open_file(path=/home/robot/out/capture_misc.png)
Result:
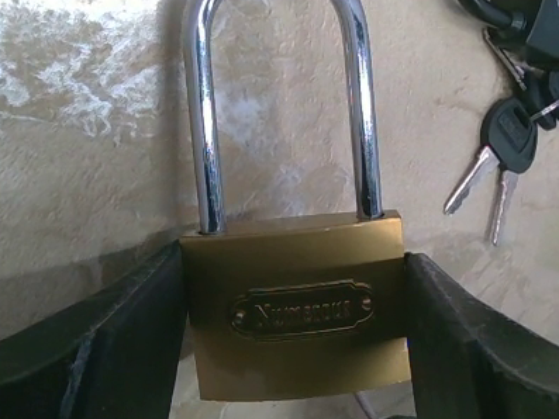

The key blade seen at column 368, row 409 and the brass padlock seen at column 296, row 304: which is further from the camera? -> The key blade.
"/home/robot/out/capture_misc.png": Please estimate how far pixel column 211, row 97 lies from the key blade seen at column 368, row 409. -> About 11.6 centimeters.
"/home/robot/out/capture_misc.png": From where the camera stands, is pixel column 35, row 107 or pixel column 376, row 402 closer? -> Pixel column 35, row 107.
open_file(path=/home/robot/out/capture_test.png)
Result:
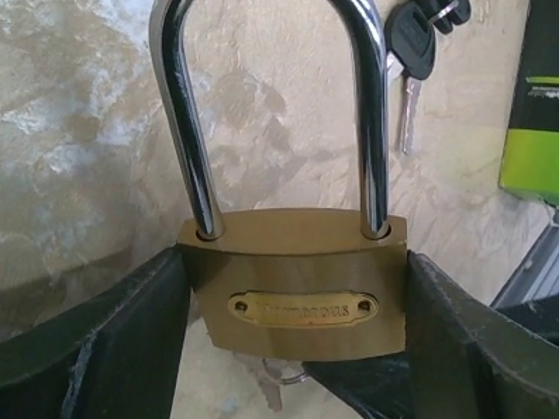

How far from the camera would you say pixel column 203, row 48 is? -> About 15.8 centimeters.
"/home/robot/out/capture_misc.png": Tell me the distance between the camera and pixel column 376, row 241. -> About 13.5 centimeters.
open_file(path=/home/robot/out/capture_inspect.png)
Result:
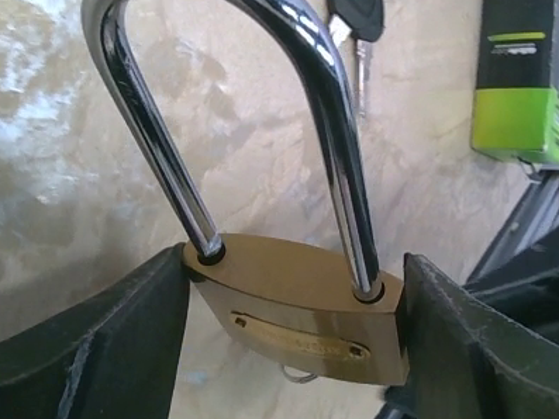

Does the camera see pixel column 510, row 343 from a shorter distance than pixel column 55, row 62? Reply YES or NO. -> YES.
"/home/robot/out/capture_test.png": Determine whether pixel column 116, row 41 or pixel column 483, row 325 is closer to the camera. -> Pixel column 483, row 325.
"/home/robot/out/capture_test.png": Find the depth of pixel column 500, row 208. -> About 41.1 centimeters.
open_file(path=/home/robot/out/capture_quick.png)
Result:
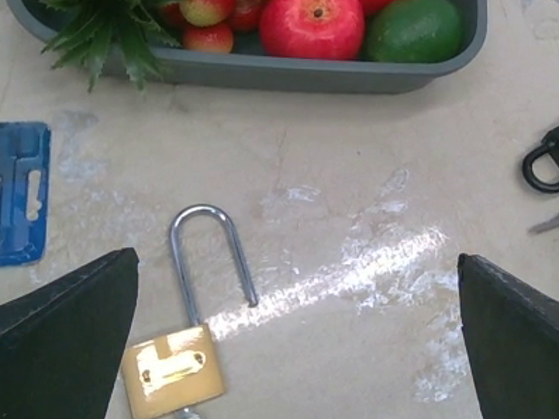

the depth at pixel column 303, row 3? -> About 37.9 centimeters.
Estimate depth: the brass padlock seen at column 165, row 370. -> About 35.0 centimeters.
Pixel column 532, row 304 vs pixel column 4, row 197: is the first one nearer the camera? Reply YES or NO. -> YES.
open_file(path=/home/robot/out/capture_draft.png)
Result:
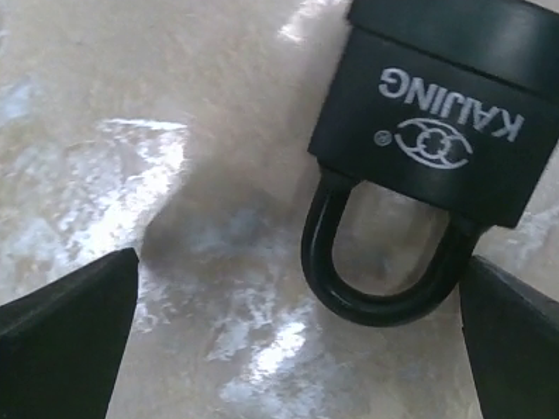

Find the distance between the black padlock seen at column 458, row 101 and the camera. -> About 11.1 centimeters.
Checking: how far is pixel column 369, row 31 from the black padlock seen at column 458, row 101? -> About 2.4 centimeters.
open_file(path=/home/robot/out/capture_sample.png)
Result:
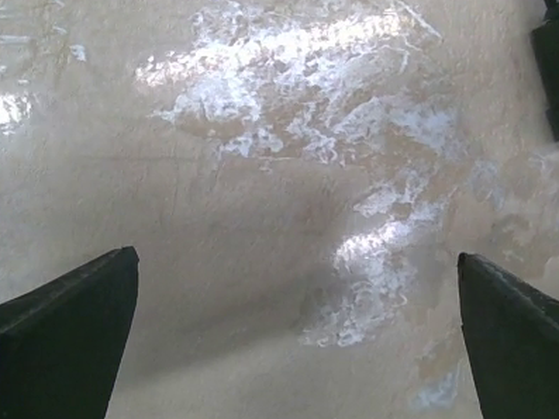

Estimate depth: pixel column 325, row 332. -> About 19.7 centimeters.
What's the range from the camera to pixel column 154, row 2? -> About 17.0 centimeters.
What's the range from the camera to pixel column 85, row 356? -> About 12.0 centimeters.
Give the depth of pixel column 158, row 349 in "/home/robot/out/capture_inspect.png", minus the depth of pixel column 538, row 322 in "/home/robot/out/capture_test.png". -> -5.6 centimeters.
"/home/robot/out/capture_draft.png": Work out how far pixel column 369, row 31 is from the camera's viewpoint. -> About 11.2 centimeters.
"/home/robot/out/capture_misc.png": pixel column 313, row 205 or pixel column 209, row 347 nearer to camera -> Pixel column 209, row 347.
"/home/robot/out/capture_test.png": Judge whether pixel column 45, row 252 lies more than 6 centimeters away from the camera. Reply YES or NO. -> YES.
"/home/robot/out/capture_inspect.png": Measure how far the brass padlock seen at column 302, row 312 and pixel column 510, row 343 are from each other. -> About 5.3 centimeters.
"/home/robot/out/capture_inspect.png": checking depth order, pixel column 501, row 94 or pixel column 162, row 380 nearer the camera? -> Pixel column 162, row 380.
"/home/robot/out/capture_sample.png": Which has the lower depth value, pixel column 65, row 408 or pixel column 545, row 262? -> Pixel column 65, row 408.
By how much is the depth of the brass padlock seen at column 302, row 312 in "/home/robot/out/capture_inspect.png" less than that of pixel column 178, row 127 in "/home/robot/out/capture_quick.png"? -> 28.8 centimeters.
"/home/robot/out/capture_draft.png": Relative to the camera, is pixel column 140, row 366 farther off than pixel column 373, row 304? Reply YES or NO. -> YES.
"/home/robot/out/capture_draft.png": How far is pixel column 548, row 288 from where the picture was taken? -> About 14.8 centimeters.
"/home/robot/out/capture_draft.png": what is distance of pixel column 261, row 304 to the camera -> About 16.2 centimeters.
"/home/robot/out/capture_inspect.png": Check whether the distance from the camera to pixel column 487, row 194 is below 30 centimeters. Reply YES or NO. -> NO.
